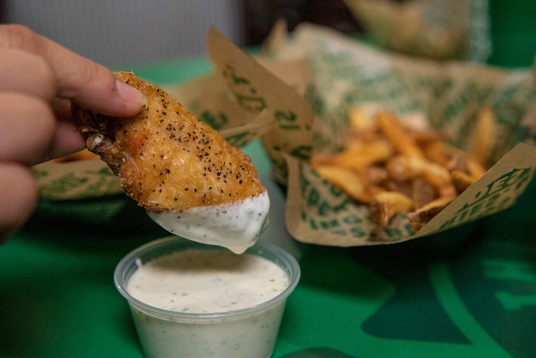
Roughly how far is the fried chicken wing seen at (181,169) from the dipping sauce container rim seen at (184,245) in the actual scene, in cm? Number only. 6.7
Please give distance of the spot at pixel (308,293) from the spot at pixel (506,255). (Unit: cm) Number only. 10.7
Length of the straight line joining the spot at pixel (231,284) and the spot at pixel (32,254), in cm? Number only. 11.7
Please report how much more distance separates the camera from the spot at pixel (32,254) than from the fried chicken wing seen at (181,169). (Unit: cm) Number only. 8.9
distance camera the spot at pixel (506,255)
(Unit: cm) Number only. 30.3
